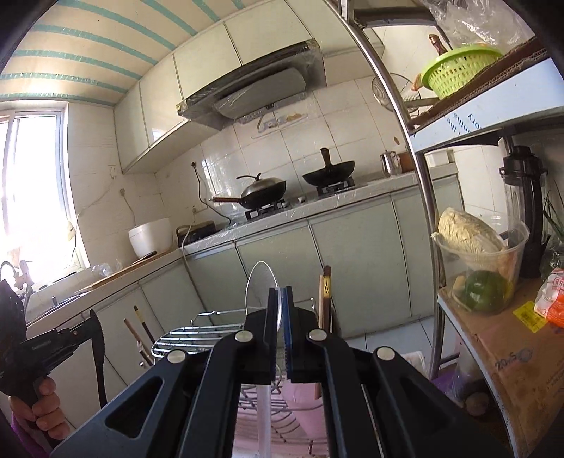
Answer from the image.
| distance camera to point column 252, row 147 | 1517 mm |
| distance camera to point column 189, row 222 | 1799 mm |
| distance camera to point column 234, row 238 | 1087 mm |
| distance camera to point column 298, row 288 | 1073 mm |
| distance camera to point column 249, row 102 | 1248 mm |
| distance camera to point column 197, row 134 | 1425 mm |
